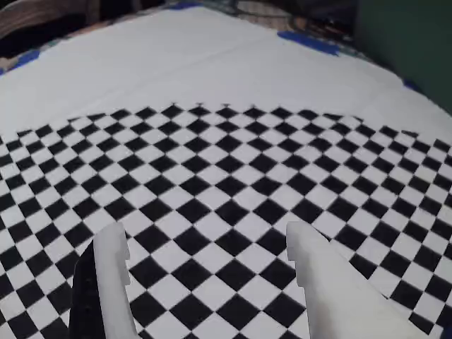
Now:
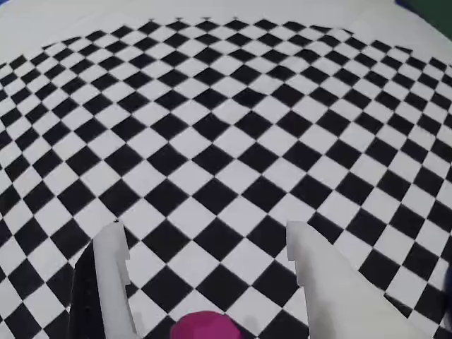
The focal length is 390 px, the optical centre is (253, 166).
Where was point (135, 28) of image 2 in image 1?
[159, 111]
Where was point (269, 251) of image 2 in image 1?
[281, 322]
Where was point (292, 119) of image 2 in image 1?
[304, 206]
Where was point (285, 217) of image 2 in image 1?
[296, 293]
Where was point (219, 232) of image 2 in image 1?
[238, 304]
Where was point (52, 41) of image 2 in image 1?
[77, 115]
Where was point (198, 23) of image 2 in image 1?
[218, 110]
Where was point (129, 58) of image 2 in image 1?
[154, 141]
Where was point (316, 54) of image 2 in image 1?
[327, 142]
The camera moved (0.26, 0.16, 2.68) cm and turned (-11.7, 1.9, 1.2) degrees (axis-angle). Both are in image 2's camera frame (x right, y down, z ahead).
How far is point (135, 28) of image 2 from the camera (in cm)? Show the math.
In image 1: (159, 111)
Lens distortion: too large to triangulate
Estimated depth ≈ 34.5 cm
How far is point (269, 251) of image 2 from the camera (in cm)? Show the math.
In image 1: (281, 322)
Lens distortion: too large to triangulate
Estimated depth ≈ 20.3 cm
